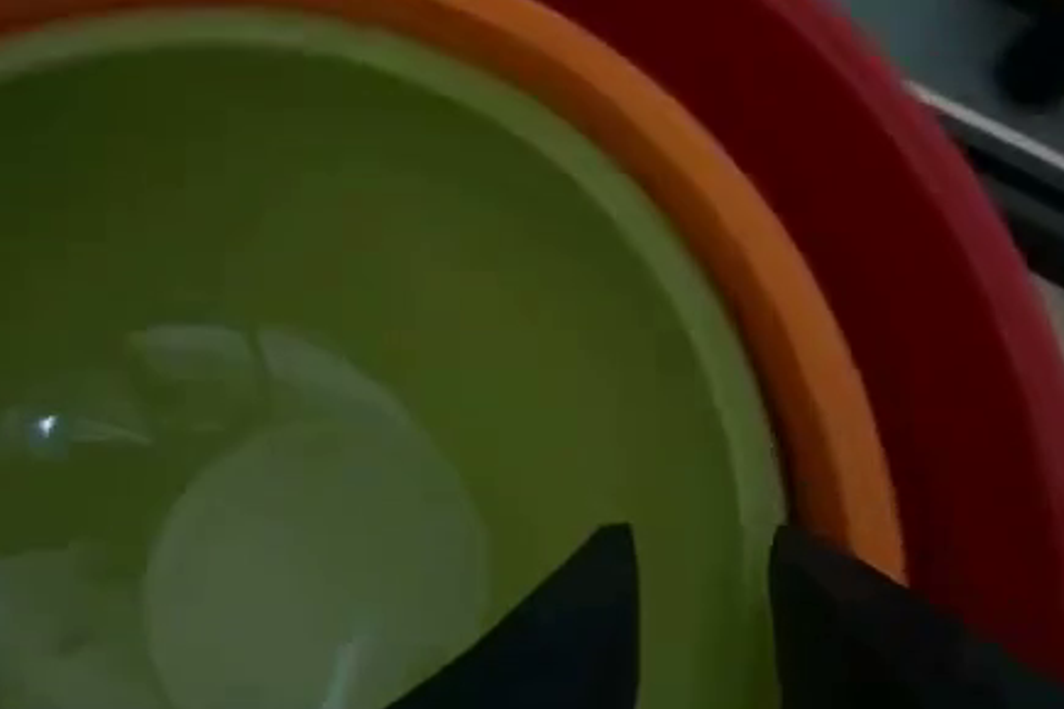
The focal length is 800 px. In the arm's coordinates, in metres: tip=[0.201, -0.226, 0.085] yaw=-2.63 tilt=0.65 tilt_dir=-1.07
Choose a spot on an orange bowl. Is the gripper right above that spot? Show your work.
Orange bowl: at (825, 382)
Spot straight below the gripper: (689, 565)
Gap right in the image ≈ 0.017 m
Gap up in the image ≈ 0.022 m
Image right, in the arm's axes = (cos(yaw), sin(yaw)) = (cos(-2.63), sin(-2.63)) = (-0.872, -0.490)
Image up, in the arm's axes = (-sin(yaw), cos(yaw)) = (0.490, -0.872)
Move = gap right × image right + gap up × image up = 0.017 × (-0.872, -0.490) + 0.022 × (0.490, -0.872) = (-0.004, -0.028) m
New position = tip + move = (0.201, -0.226) + (-0.004, -0.028) = (0.197, -0.254) m
Distance to move = √((-0.004)² + (-0.028)²) = 0.028 m
Lined up (within 0.02 m)? 0.028 ≥ 0.02, so no
